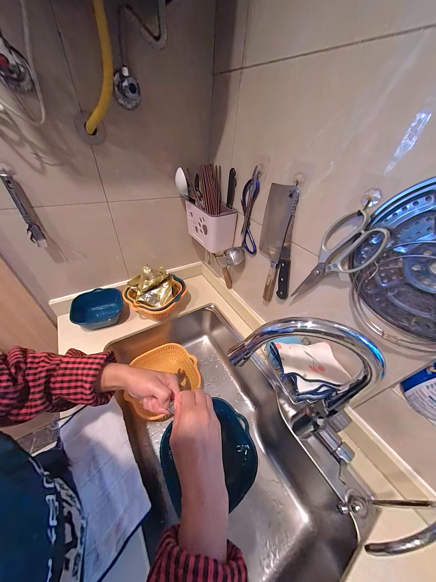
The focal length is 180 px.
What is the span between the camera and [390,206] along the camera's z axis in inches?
11.20

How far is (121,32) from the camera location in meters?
0.343

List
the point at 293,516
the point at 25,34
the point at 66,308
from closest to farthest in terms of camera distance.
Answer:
the point at 25,34 < the point at 293,516 < the point at 66,308

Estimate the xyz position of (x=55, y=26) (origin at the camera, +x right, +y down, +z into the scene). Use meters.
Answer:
(-0.316, -0.515, 0.360)

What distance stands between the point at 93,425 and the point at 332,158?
2.426 feet

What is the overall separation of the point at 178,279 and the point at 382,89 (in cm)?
65.0

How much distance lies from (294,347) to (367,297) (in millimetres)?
194

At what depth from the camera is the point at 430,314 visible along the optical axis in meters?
0.279

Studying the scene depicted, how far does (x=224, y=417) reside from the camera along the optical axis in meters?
0.600

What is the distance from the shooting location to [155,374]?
12.34 inches

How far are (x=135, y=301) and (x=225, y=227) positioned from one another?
0.384 m

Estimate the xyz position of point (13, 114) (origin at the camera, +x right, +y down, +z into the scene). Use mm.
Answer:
(-417, -360, 376)

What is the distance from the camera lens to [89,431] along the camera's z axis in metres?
0.413

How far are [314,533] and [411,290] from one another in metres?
0.614

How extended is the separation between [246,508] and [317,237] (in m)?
0.720

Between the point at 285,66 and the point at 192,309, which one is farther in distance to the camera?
the point at 192,309

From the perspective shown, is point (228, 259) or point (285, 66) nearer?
point (285, 66)

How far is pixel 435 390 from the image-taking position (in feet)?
0.983

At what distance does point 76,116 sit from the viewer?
1.424 feet

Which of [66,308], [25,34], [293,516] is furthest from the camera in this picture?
[66,308]

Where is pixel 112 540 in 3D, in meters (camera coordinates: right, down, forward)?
(-0.175, 0.414, 0.307)

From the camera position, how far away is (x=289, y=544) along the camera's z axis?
0.441 meters

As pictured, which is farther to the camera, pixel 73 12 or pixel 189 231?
pixel 189 231
